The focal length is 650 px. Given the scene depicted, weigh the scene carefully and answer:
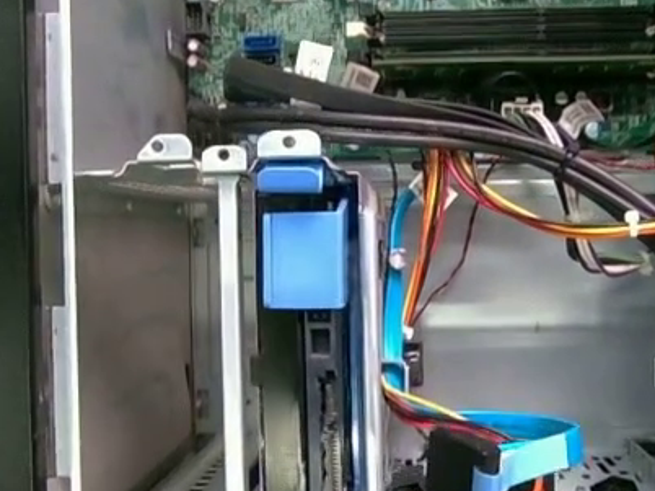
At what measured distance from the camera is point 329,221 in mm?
175

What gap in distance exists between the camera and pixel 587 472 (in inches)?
11.32

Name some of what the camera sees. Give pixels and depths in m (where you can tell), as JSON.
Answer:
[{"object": "disk", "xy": [303, 250], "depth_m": 0.175}, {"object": "blue data cable", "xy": [520, 460]}]

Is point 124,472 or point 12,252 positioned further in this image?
point 124,472

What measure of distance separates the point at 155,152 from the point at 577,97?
0.199 m

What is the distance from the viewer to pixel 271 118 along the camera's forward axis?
0.253 metres

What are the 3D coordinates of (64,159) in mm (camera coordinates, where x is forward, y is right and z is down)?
(174, -68, -22)

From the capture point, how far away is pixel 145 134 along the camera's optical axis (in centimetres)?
28.3

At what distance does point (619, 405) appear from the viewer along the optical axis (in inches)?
12.33

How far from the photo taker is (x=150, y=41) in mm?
288

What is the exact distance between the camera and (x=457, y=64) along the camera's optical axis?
276mm

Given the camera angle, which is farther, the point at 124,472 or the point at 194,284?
the point at 194,284

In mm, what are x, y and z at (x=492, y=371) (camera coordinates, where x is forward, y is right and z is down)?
(322, 84, 64)

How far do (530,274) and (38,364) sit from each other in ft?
0.754

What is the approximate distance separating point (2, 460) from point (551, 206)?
25.4 cm

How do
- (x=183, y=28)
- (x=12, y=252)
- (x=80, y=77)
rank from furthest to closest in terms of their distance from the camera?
1. (x=183, y=28)
2. (x=80, y=77)
3. (x=12, y=252)

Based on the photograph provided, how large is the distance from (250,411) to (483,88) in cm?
18.8

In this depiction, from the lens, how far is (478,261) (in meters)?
0.323
